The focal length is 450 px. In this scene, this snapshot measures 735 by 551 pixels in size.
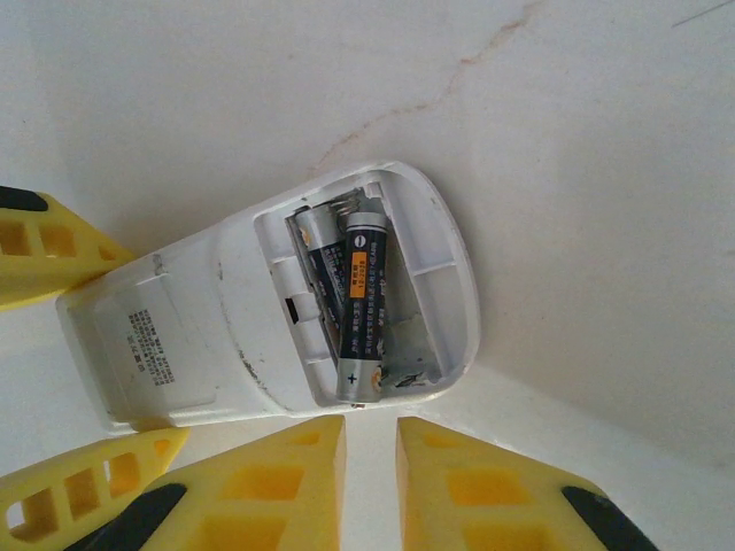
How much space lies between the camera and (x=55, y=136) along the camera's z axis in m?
0.171

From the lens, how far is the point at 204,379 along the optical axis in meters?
0.131

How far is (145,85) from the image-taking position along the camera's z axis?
143 mm

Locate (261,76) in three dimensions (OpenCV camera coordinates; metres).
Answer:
(-0.028, -0.054, 0.122)

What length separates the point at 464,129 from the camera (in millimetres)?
100

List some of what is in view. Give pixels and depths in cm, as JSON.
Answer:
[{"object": "tabletop", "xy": [574, 138], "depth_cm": 9.0}, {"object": "batteries", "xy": [357, 299], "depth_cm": 10.4}]

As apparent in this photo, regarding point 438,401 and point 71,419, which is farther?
point 71,419

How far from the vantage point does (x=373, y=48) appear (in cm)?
10.6

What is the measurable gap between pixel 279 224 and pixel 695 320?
9.0 centimetres

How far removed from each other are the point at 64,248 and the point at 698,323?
0.167 meters

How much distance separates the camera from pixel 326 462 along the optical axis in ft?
0.231

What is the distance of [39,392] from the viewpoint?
0.709ft

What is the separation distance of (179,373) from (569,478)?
11.0 cm

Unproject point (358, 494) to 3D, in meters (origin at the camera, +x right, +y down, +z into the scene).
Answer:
(-0.002, 0.065, 0.134)

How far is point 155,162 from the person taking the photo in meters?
0.148

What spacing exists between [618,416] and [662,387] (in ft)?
0.036

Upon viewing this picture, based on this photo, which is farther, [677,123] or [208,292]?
[208,292]

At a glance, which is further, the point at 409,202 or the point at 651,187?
the point at 409,202
